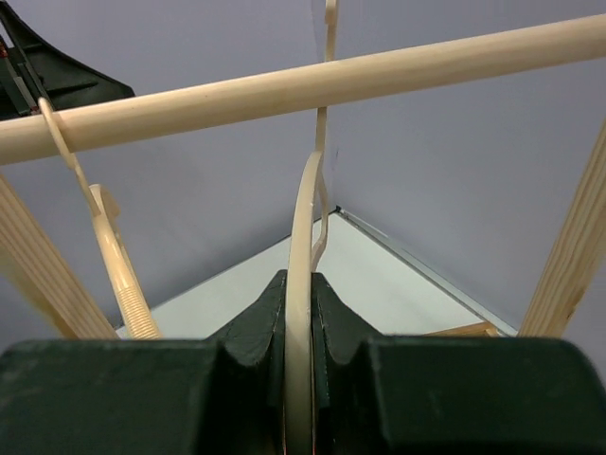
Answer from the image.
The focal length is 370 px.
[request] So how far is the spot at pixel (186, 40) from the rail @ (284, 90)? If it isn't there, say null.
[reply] Around 55.5 centimetres
